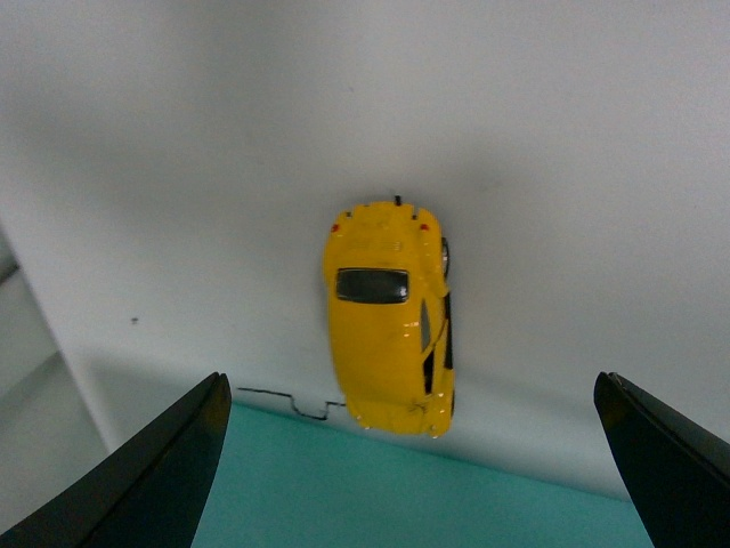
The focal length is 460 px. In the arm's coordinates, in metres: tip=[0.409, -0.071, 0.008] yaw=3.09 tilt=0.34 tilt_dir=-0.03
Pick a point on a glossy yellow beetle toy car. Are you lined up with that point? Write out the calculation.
Glossy yellow beetle toy car: pixel (386, 251)
Going straight down, the gripper lands at: (462, 232)
Gap right in the picture: about -0.021 m
Gap up in the picture: about 0.000 m
Picture right, in the arm's axes = (cos(yaw), sin(yaw)) = (cos(3.09), sin(3.09)) = (-0.999, 0.052)
Picture up, in the arm's axes = (-sin(yaw), cos(yaw)) = (-0.052, -0.999)
Move = gap right * picture right + gap up * picture up = -0.021 * (-0.999, 0.052) + 0.000 * (-0.052, -0.999) = (0.021, -0.001) m
Target = tip + move = (0.409, -0.071) + (0.021, -0.001) = (0.430, -0.072) m
Length of the move = sqrt(0.021^2 + (-0.001)^2) = 0.021 m
Lined up (within 0.02 m)? 0.021 >= 0.02, so no
